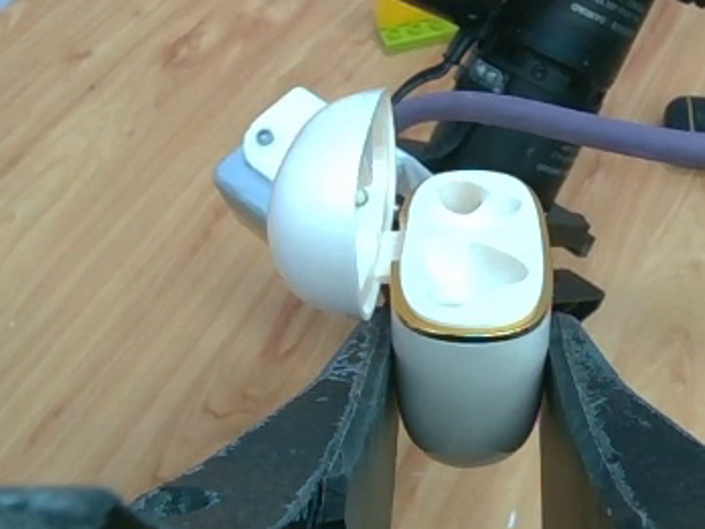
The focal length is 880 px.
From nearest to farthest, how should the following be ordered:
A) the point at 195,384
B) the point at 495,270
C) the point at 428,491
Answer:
the point at 495,270, the point at 428,491, the point at 195,384

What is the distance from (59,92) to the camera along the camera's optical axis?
0.621 m

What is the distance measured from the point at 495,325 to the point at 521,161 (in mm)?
223

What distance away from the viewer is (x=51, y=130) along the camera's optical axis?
0.598 m

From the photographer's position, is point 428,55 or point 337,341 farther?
point 428,55

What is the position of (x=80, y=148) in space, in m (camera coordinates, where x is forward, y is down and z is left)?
(0.585, -0.074, 0.171)

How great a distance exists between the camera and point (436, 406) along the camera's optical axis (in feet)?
0.391

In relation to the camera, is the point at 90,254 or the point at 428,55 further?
the point at 428,55

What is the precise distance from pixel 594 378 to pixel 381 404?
28 millimetres

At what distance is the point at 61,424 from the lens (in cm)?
46.6

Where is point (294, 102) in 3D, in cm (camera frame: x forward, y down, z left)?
(29.5, -5.4, 1.8)

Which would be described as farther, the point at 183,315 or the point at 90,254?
the point at 90,254

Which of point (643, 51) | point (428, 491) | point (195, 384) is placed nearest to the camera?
point (428, 491)

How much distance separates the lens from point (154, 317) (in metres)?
0.500

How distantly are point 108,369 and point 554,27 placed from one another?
0.983 feet

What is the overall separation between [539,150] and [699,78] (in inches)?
12.54

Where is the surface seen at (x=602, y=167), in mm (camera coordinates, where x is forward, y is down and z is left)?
(534, -61, -157)

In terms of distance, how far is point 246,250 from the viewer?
522mm

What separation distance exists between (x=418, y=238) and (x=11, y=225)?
0.480 m

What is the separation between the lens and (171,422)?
1.506 feet

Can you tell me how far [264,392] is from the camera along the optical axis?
0.464m

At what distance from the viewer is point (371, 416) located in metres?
0.105

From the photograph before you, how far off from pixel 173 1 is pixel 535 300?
0.617 meters
